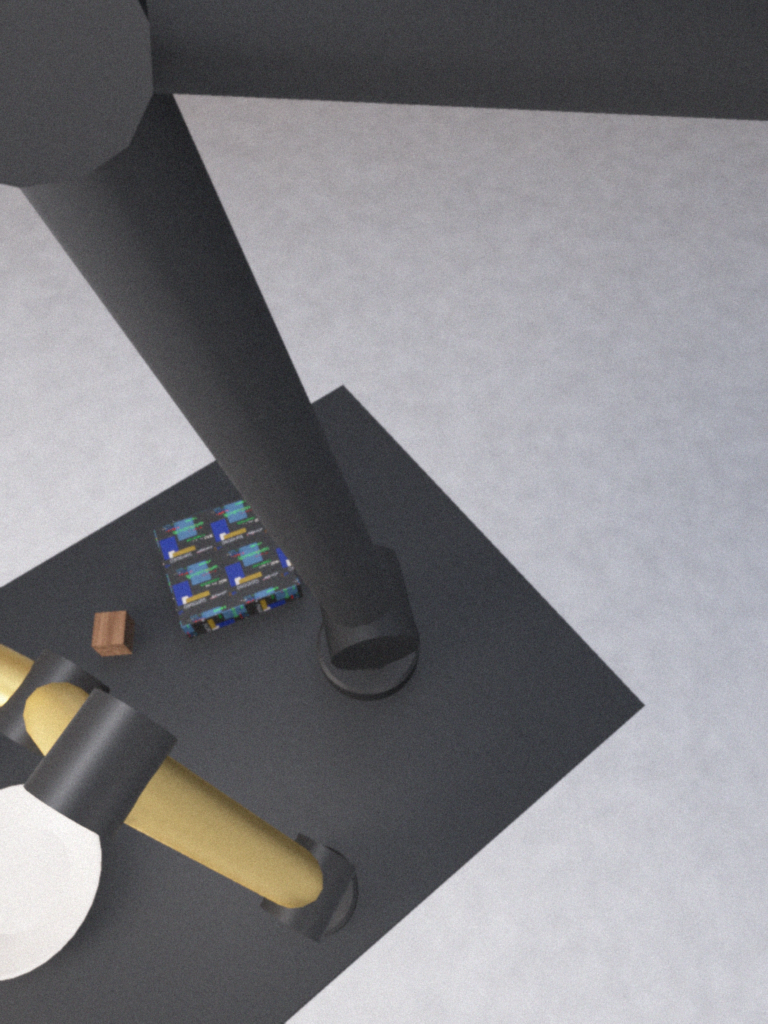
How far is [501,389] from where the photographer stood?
2.09 m

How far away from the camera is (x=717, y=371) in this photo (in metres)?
2.12

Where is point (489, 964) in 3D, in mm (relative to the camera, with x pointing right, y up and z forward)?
(201, -862, 1409)

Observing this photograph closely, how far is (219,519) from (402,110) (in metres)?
2.39

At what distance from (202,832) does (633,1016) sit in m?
1.27

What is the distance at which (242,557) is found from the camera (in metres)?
0.87

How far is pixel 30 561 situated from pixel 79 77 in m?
1.82

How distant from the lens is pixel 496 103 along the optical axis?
0.901 ft

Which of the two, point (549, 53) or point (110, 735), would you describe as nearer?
point (549, 53)

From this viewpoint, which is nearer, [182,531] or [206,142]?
[182,531]

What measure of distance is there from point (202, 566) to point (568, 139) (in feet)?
7.98

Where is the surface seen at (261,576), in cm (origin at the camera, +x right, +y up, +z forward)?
(-14.3, -7.5, 86.0)

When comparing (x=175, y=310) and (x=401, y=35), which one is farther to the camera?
(x=175, y=310)

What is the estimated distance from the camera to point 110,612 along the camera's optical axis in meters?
0.84

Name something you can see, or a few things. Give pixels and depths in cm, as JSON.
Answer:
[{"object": "block", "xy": [113, 633], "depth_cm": 83.1}]

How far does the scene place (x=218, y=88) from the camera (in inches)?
9.77

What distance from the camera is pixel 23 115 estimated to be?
0.22 meters

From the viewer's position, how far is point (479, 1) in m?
0.24
